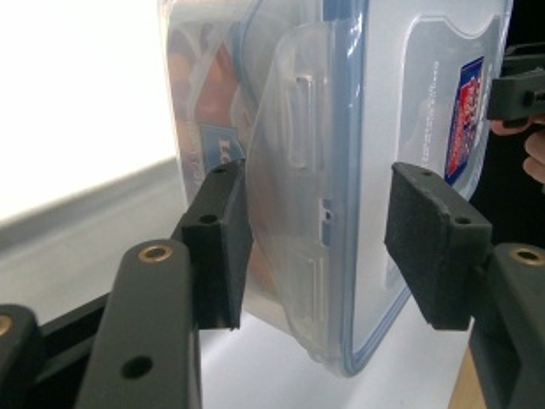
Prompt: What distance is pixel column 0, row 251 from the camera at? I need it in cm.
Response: About 29.7 cm

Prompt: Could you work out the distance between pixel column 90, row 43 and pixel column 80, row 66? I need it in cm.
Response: About 3.4 cm

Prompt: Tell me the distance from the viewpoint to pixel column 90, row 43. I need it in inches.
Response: About 19.4 in

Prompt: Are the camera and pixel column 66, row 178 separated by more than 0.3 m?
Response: Yes

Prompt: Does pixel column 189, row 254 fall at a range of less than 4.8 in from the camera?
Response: Yes

